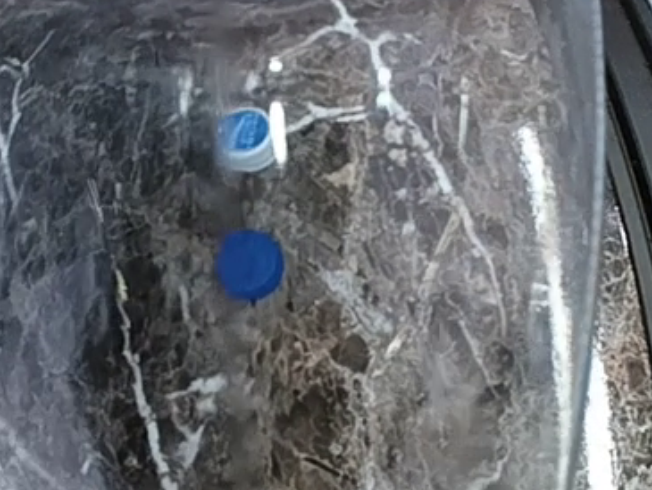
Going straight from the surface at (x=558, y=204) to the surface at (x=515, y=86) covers 6.4 centimeters.
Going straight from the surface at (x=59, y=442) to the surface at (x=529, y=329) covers 22.1 centimeters.
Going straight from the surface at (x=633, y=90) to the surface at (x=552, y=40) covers 4.9 centimeters.
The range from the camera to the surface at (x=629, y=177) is 26.6 centimeters.
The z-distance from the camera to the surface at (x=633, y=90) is 27.9 centimeters.
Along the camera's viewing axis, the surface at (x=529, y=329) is 25.5 centimeters out.
